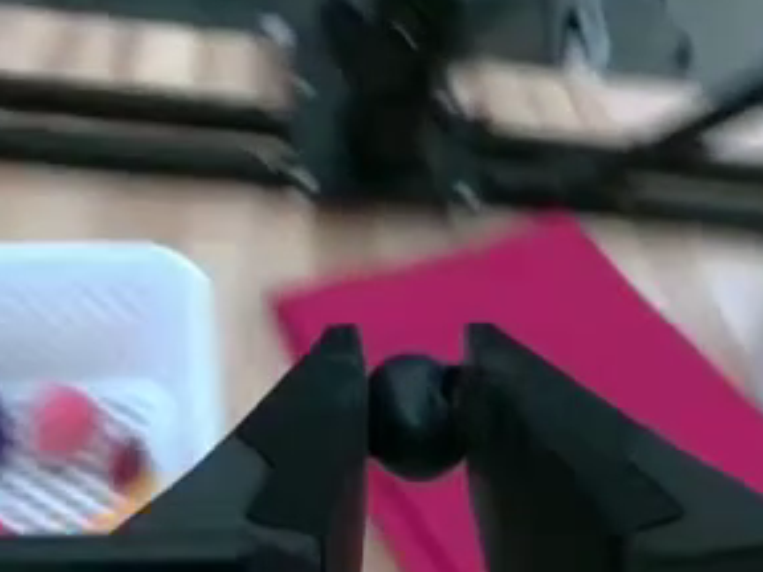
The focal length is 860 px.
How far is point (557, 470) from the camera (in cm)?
6.9
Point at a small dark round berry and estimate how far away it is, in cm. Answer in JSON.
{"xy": [417, 411], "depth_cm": 10.1}
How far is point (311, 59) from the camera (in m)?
0.657
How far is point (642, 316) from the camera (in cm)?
51.5
